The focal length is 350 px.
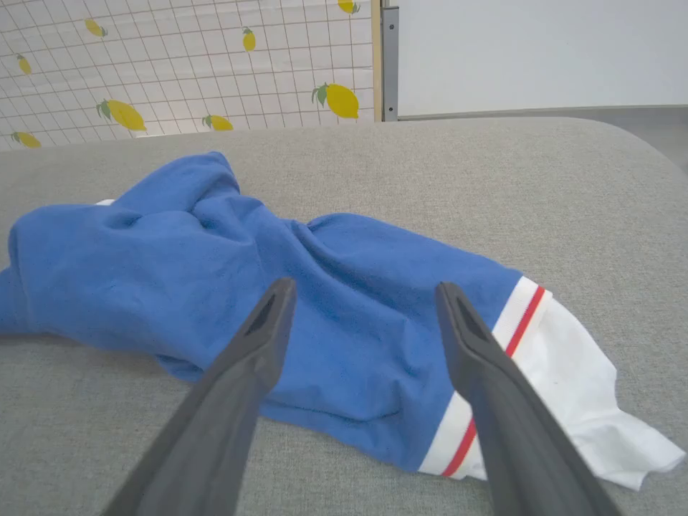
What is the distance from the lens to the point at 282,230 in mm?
224

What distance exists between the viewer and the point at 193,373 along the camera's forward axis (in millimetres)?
203

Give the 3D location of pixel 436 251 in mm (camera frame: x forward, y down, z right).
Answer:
(222, -4, 58)

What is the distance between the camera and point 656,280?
0.798 ft

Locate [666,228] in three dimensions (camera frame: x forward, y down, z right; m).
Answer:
(0.278, -0.025, 0.266)

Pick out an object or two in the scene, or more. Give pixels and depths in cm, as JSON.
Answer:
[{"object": "garment", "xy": [214, 279], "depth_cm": 19.1}]

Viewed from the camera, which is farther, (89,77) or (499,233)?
(89,77)

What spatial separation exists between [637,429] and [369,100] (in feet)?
2.639

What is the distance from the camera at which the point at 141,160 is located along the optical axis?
0.384 metres

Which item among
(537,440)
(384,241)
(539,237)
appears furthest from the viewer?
(539,237)

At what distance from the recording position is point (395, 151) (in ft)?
1.220

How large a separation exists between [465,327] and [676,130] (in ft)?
4.307

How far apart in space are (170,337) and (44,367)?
0.119m

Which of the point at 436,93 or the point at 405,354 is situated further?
the point at 436,93

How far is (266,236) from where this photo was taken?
0.733ft

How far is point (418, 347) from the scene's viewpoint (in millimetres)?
196

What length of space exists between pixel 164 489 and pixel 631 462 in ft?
0.691

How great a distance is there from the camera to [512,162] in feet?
1.142
